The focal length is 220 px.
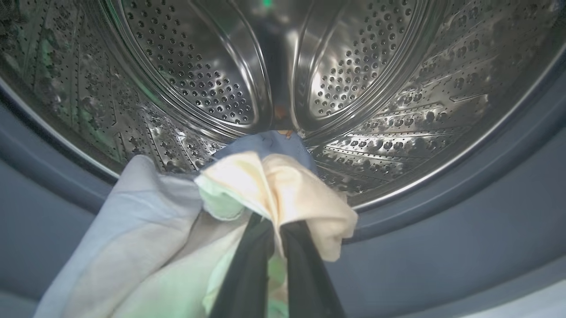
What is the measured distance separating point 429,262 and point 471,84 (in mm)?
253

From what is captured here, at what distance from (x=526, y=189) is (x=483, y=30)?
0.792 ft

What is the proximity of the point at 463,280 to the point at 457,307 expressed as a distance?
0.54 inches

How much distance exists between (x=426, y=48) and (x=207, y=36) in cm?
33.3

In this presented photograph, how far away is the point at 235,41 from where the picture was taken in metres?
0.328

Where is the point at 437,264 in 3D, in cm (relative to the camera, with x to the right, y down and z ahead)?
(8.8, 6.3, 12.1)

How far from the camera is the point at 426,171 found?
16.8 centimetres

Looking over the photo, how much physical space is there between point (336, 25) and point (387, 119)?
168 mm

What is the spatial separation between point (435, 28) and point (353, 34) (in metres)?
0.113

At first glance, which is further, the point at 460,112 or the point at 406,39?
the point at 406,39

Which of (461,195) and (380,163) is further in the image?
(380,163)

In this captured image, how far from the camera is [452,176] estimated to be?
15.0cm

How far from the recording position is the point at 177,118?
1.191ft

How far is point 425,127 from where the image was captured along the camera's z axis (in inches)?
11.89

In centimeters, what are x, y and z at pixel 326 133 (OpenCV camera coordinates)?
(8.5, -3.9, 41.6)

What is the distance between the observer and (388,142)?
1.106ft

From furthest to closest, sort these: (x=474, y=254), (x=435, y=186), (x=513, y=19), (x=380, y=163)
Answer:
(x=380, y=163) > (x=513, y=19) > (x=435, y=186) > (x=474, y=254)

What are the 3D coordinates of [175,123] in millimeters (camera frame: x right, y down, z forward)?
(-176, -52, 359)

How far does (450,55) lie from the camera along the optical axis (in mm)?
288

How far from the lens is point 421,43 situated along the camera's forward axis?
0.329 metres

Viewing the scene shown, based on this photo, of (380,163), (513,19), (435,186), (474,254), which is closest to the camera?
(474,254)

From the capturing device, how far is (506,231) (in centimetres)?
11.1

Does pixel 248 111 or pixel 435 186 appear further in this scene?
pixel 248 111
